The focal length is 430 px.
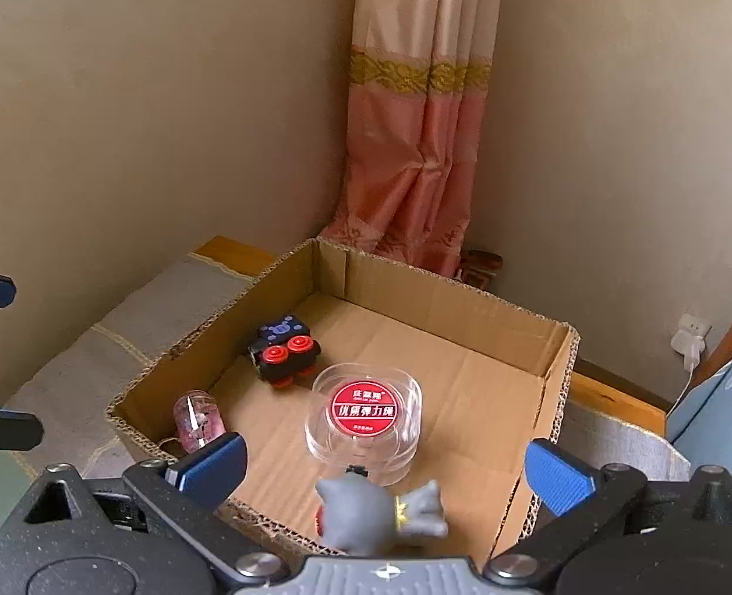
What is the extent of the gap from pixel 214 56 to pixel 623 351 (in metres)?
1.126

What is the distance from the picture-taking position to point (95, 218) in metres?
0.417

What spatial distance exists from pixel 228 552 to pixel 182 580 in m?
0.011

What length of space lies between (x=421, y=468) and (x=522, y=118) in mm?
843

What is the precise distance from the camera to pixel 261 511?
257 millimetres

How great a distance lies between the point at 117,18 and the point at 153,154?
17.8 centimetres

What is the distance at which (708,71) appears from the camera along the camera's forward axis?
1.907ft

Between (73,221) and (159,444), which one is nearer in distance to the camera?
(159,444)

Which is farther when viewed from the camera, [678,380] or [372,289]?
[678,380]

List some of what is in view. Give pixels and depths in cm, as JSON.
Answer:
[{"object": "cardboard box", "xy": [449, 295], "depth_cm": 37.0}]

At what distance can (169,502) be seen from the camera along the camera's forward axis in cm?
7.0

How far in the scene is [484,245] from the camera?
3.558 ft

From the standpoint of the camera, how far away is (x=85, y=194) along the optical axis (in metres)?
0.393

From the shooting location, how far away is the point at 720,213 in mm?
707

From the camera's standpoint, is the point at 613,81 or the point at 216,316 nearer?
the point at 216,316

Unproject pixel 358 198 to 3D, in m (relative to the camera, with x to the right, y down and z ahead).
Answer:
(-0.015, -0.190, 0.819)

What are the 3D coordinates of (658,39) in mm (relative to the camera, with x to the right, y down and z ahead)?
(575, -546, 614)

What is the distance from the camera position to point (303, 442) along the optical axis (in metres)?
0.298
